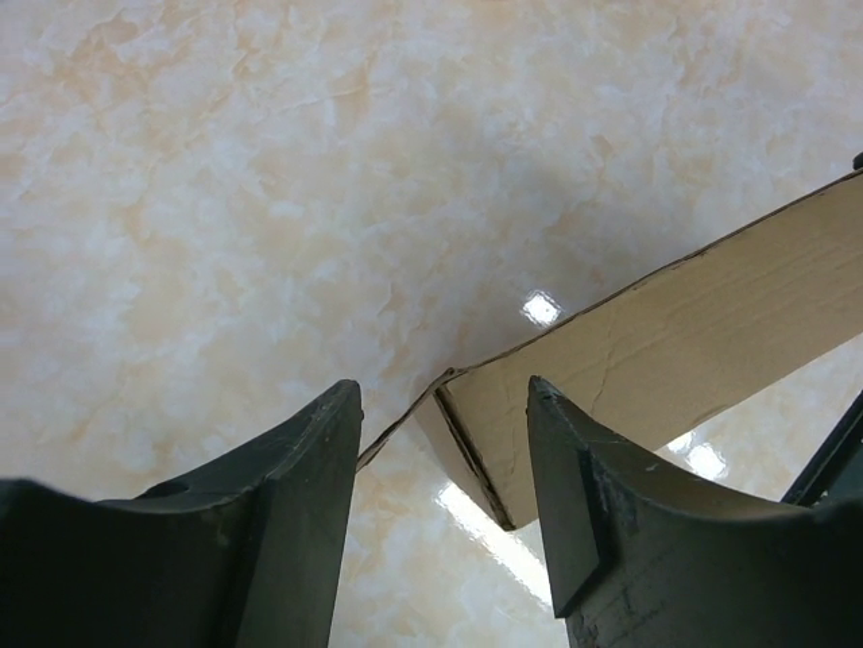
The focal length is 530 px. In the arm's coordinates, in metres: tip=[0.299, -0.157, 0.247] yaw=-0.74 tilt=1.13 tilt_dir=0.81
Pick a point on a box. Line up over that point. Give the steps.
Box: at (715, 327)
Spot straight below the gripper: (436, 409)
Offset right in the image ≈ 0.113 m
Offset up in the image ≈ 0.033 m
Image right, in the arm's axes = (cos(yaw), sin(yaw)) = (cos(-0.74), sin(-0.74)) = (0.738, -0.674)
Image up, in the arm's axes = (-sin(yaw), cos(yaw)) = (0.674, 0.738)
Move = offset right × image right + offset up × image up = 0.113 × (0.738, -0.674) + 0.033 × (0.674, 0.738) = (0.106, -0.052) m
Target = tip + move = (0.299, -0.157) + (0.106, -0.052) = (0.405, -0.209) m
Length of the move = √(0.106² + (-0.052)²) = 0.118 m
Lined up before moving (within 0.02 m)? 0.118 ≥ 0.02, so no
